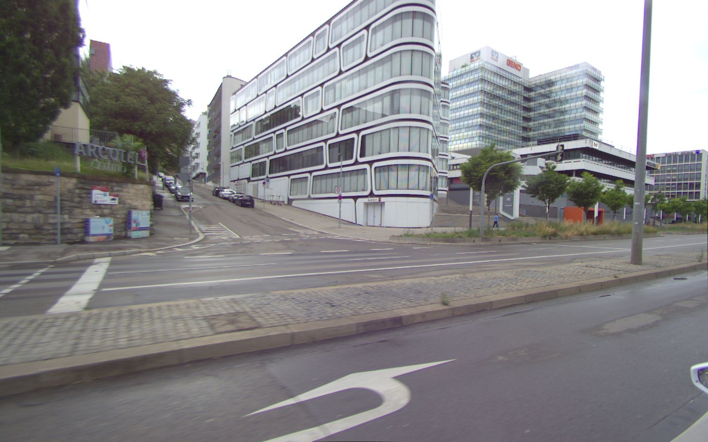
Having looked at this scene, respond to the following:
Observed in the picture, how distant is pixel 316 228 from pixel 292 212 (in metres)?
12.4

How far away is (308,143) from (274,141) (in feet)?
36.5

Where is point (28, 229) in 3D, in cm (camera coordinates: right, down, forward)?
(-1379, 22, 1528)

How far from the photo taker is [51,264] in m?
11.0

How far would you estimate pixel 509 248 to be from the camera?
60.0 feet

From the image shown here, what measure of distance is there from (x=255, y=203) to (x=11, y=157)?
29.4 metres

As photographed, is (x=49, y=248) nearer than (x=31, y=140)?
Yes

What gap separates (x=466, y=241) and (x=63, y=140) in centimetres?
2702

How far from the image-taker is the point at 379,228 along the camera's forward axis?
29.0m

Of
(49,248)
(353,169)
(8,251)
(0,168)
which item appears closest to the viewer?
(8,251)

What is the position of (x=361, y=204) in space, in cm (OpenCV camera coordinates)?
(51, -197, 3936)

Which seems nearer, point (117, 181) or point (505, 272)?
point (505, 272)

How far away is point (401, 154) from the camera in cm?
3542

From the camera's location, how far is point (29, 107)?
18.1 metres

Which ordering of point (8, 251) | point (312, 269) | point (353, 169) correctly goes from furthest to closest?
point (353, 169)
point (8, 251)
point (312, 269)

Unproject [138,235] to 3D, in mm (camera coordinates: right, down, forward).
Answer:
(-10918, 577, 18198)

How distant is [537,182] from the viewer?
32185mm

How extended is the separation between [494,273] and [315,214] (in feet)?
107

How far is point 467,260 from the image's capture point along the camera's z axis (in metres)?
13.1

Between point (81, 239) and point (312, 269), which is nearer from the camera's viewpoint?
point (312, 269)

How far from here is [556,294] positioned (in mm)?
7369

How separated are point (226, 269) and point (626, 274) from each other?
10718 millimetres

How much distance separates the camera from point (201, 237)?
19855 millimetres
